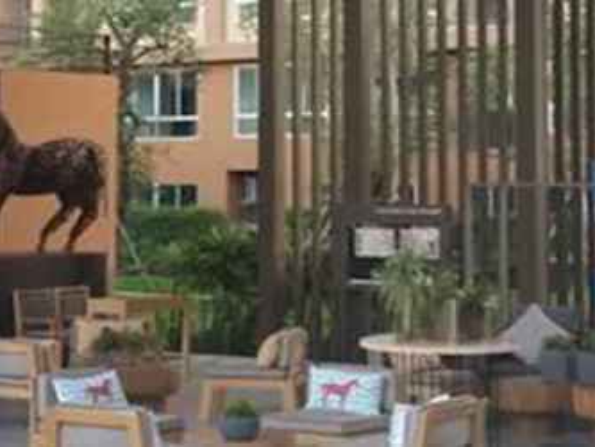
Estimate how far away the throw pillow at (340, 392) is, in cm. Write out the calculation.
Endpoints: (306, 384), (386, 392)
True span ≈ 39.1 cm
Span in the image = √((386 - 306)² + (392 - 384)²) = 80 px
Focal length ≈ 1750 px
Distance from the camera = focal length × true span / span in the image = 1750 × 39.1 / 80 = 855.3 cm
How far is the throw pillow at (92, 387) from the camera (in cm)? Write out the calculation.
Endpoints: (49, 387), (123, 387)
True span ≈ 36.1 cm
Span in the image = 123 - 49 = 74 px
Distance from the camera = focal length × true span / span in the image = 1750 × 36.1 / 74 = 853.7 cm
